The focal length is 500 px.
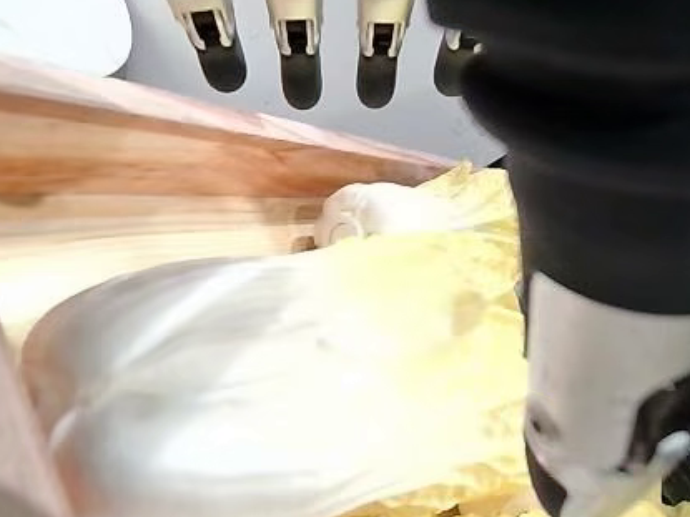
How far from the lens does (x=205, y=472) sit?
13.1 cm

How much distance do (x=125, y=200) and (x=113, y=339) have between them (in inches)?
4.72

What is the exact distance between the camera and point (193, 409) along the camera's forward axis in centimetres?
13.5

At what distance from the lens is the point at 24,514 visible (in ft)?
0.328

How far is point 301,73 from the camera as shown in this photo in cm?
18.2

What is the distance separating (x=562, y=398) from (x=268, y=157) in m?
0.206

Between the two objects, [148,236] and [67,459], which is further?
[148,236]

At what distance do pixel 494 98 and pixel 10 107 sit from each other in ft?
0.480

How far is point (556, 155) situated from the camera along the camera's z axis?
63 mm

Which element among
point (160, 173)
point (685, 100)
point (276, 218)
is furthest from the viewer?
point (276, 218)

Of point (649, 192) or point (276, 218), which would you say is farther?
point (276, 218)

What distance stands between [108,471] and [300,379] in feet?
0.183

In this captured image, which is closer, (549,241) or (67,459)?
(549,241)

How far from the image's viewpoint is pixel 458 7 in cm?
6.3

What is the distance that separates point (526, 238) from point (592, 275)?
0.011 metres

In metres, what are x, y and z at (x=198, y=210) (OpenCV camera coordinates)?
(-0.078, -0.026, 0.270)

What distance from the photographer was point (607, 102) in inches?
2.30

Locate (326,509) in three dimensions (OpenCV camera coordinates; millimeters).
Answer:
(-5, 73, 154)

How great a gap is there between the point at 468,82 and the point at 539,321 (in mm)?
44

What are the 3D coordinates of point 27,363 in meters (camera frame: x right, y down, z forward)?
(-0.081, 0.026, 0.133)

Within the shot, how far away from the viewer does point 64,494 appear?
0.355ft

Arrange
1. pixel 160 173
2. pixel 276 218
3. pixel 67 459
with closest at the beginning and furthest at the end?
pixel 67 459 → pixel 160 173 → pixel 276 218

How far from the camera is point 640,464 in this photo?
0.093 meters
